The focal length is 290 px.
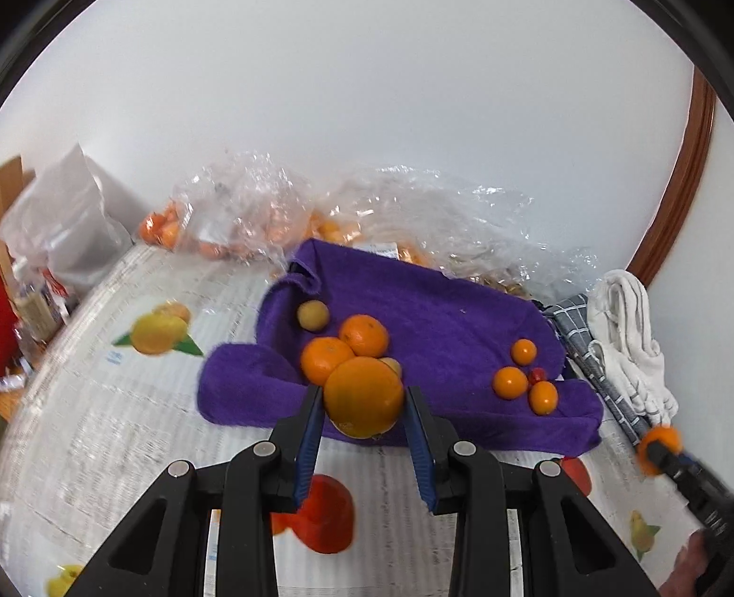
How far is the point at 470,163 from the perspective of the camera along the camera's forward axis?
37.8 centimetres

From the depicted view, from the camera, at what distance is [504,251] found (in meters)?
0.384

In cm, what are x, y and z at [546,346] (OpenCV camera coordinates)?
(23.1, 5.8, 31.6)

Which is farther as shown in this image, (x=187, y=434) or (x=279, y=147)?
(x=279, y=147)

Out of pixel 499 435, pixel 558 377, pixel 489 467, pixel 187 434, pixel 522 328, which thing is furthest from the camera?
pixel 522 328

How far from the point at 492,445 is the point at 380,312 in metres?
0.172

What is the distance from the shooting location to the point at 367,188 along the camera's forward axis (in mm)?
370

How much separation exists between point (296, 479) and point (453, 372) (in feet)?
0.731

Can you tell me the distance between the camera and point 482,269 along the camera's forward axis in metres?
0.376

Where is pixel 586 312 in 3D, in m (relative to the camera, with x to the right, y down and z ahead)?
(0.385, 0.017, 0.401)

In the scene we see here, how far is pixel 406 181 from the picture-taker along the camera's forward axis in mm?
373

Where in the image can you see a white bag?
(71, 229)

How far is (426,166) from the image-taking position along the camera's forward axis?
380mm

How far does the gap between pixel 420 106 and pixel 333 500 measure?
43.8 centimetres

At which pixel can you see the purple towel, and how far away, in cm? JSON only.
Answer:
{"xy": [443, 319], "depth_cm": 32.9}

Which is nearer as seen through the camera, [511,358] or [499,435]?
[499,435]

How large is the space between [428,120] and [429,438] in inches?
15.60

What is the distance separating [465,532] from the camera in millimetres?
43

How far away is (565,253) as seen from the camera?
0.404 metres
